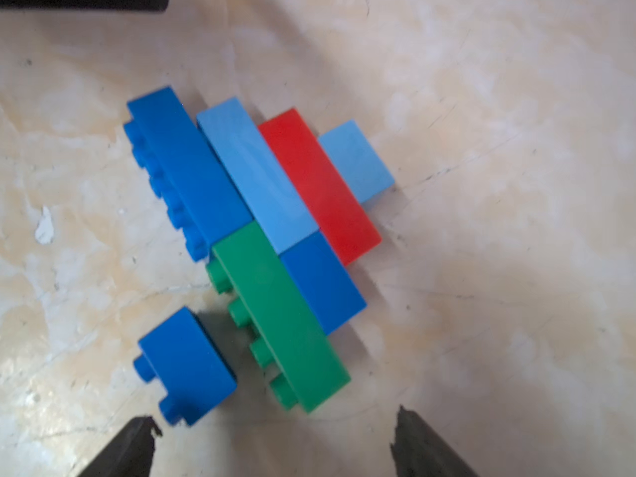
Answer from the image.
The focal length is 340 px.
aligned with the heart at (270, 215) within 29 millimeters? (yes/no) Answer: No
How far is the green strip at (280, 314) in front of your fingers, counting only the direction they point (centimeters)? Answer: Approximately 3.6 centimeters.
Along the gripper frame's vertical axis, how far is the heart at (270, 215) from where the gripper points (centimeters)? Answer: The gripper should go 4.1 centimeters up.
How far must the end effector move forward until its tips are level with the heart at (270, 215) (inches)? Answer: The heart at (270, 215): 2.3 inches.
